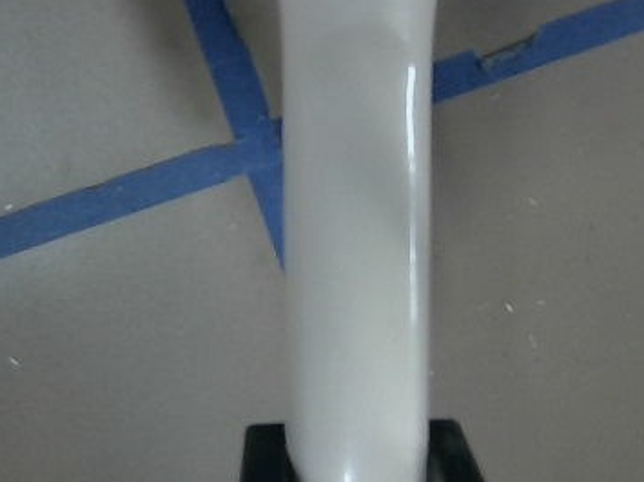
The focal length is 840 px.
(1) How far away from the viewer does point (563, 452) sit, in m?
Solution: 0.260 m
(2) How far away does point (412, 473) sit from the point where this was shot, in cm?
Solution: 14.3 cm
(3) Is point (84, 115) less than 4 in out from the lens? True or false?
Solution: false
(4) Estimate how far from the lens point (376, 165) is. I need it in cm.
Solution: 13.1 cm
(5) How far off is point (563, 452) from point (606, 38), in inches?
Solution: 5.0 in
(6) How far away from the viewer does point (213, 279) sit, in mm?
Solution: 208 mm
